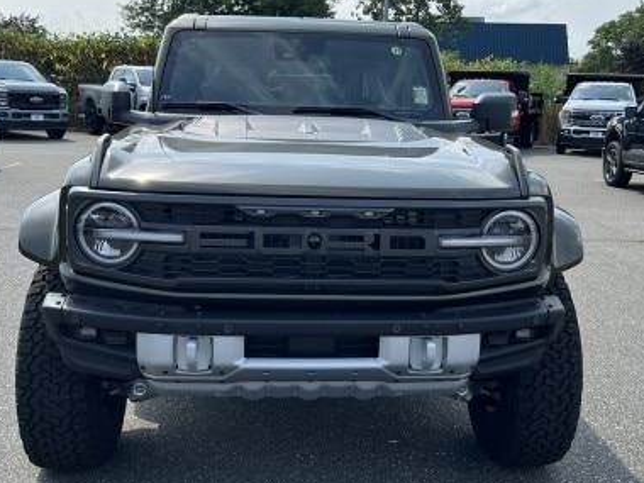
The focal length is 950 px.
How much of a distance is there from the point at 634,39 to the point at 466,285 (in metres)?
55.6

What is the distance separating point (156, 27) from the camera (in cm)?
5734

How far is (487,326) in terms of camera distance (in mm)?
3015

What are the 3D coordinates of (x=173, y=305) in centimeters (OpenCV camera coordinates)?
(-47, 20, 302)

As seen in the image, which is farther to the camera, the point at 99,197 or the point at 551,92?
the point at 551,92

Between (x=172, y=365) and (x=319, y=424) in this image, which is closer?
(x=172, y=365)

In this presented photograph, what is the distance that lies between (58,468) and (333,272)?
1.36m

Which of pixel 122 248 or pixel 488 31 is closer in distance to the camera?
pixel 122 248

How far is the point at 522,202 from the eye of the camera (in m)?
3.10

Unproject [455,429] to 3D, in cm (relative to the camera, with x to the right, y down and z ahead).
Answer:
(59, 83, 419)

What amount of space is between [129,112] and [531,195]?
80.7 inches

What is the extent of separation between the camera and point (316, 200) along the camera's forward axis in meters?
2.98

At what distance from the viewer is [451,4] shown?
35282mm

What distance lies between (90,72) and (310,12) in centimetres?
2604

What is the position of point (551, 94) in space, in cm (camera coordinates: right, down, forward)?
(686, -440, 2820)

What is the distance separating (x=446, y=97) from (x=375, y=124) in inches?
26.9

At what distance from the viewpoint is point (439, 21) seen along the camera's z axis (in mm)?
35237

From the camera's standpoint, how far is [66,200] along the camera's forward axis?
3050 millimetres

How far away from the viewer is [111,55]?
93.3 feet

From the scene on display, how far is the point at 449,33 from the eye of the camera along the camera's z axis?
35429mm

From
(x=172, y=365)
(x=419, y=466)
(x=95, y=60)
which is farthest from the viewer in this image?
(x=95, y=60)

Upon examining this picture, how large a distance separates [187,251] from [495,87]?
18522 mm

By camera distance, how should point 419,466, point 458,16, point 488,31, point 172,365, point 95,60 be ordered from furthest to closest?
point 488,31 → point 458,16 → point 95,60 → point 419,466 → point 172,365
